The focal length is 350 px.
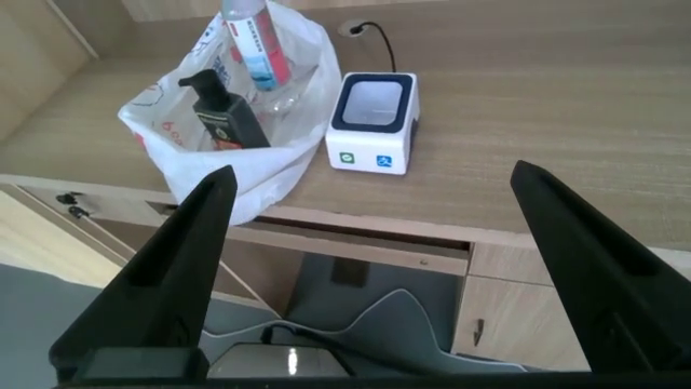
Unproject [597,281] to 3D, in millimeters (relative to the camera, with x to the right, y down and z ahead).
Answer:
(58, 21, 81)

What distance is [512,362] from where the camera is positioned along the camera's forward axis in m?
0.911

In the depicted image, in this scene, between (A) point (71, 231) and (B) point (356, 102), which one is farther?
(A) point (71, 231)

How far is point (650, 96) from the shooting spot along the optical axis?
0.445 metres

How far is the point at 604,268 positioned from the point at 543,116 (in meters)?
0.440

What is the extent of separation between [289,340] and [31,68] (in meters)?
0.909

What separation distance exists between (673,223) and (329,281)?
3.042 feet

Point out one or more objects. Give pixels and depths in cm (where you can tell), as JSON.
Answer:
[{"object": "bag", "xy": [232, 161]}, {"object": "scanner", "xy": [373, 121], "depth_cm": 41.1}]

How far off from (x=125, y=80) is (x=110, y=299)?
0.794 metres

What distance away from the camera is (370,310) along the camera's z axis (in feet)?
3.522

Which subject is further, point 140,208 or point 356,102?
point 140,208

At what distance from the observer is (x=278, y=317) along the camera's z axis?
3.666 feet

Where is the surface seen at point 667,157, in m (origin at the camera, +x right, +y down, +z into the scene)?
(0.358, -0.038, 0.388)

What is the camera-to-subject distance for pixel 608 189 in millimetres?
374

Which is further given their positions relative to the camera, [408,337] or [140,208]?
[408,337]

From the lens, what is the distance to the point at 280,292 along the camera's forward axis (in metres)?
1.075

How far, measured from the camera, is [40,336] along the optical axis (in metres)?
1.245

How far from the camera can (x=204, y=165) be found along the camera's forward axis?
0.403m
